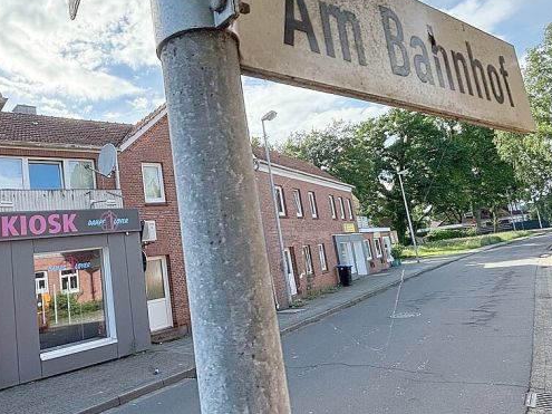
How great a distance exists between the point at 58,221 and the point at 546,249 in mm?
33203

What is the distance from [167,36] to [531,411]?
6.65 metres

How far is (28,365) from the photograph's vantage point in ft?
32.1

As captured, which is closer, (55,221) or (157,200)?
(55,221)

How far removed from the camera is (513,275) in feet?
70.1

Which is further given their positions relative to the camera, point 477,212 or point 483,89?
point 477,212

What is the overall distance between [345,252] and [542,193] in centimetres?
1785

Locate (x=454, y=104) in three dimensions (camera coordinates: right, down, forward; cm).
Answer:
(66, -39, 181)

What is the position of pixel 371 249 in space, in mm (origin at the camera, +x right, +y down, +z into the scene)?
(7024, 3141, 36157)

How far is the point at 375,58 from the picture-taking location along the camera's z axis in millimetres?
1476

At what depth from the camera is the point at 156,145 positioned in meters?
15.8

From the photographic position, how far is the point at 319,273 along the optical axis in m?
26.0

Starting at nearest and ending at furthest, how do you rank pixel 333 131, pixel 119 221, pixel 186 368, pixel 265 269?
1. pixel 265 269
2. pixel 186 368
3. pixel 119 221
4. pixel 333 131

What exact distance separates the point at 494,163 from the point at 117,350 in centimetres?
5187

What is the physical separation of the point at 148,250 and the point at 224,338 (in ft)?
47.3

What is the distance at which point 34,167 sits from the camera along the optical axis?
41.6ft

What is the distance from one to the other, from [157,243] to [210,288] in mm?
14577

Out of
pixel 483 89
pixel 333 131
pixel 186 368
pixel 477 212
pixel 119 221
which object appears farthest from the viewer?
pixel 477 212

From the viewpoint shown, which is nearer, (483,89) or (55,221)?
(483,89)

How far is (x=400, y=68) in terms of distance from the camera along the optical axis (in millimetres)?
1575

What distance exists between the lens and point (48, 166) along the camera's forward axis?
13008mm

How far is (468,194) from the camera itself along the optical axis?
5211cm

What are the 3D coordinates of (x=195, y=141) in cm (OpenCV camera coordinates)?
(-17, -14, 92)
